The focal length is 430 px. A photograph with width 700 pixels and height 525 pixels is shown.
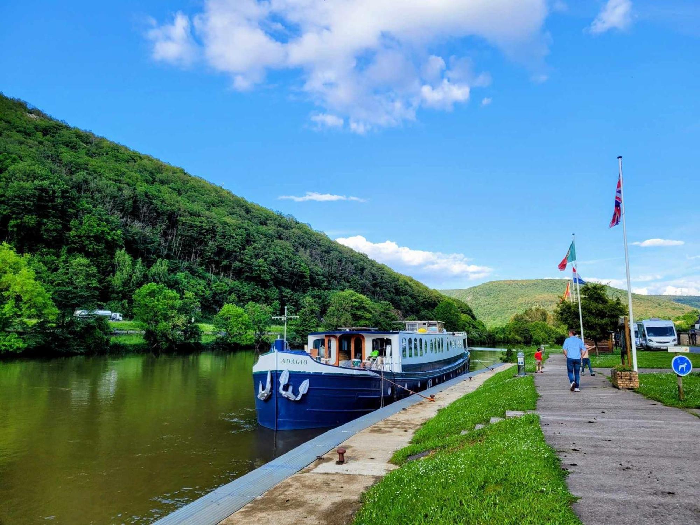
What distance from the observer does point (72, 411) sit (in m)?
19.1

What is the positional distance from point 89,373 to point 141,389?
9777 mm

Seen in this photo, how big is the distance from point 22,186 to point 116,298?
80.6 ft

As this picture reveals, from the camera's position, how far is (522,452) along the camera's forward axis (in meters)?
6.38

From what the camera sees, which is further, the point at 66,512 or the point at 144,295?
the point at 144,295

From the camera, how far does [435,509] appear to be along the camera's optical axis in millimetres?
4898

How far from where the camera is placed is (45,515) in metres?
8.98

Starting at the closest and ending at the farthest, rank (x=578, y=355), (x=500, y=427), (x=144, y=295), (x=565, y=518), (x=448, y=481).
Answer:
(x=565, y=518) < (x=448, y=481) < (x=500, y=427) < (x=578, y=355) < (x=144, y=295)

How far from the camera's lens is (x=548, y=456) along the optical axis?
20.6 ft

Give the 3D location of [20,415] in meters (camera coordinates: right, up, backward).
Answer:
(-13.69, -6.35, -18.03)

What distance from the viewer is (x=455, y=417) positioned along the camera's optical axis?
1216 cm

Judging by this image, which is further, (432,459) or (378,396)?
(378,396)

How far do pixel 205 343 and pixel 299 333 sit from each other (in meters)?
16.0

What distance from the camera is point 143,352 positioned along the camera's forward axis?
55.8 metres

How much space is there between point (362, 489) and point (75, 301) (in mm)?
52874

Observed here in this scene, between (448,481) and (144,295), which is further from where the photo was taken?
(144,295)

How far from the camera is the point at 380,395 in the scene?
19234mm

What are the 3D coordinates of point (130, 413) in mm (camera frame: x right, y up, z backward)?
(-9630, -6627, -19000)

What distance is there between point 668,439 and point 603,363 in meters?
19.0

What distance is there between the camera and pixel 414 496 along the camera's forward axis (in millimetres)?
5492

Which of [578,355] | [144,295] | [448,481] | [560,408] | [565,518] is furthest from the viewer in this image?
[144,295]

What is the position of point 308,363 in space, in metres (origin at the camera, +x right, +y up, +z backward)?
(-1.54, -3.76, -16.09)

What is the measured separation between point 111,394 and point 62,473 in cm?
1321
